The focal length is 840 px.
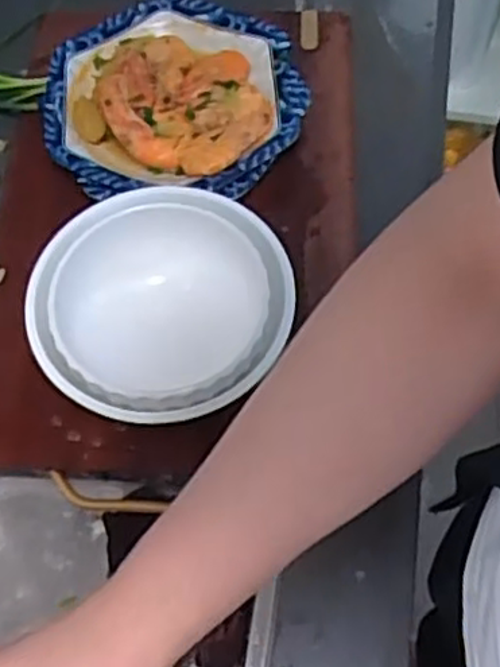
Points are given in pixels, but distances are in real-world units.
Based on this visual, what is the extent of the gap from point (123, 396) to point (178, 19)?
0.384 m

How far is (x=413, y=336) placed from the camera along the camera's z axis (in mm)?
374

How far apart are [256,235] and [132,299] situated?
9.9cm

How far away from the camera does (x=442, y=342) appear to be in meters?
0.373

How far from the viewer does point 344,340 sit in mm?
383

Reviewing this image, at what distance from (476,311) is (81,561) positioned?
1.794 ft

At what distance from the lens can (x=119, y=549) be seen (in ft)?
2.624

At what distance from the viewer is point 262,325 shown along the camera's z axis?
555mm

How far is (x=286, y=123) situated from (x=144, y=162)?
120mm

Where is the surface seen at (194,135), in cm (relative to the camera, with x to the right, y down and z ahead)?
(-4.6, -16.5, 69.3)

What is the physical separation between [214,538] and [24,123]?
50.7 cm

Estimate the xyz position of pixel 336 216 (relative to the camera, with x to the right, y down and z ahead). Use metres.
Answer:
(0.070, -0.096, 0.687)

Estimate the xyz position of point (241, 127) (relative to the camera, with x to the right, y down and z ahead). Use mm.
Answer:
(-7, -169, 684)

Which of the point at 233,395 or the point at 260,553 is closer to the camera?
the point at 260,553

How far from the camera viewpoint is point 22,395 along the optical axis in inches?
24.52

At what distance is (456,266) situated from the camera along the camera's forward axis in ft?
1.178

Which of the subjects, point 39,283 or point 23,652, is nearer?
point 23,652

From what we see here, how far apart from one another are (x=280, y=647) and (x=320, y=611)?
0.035 metres

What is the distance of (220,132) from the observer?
2.241ft

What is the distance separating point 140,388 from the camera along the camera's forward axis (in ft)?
1.777
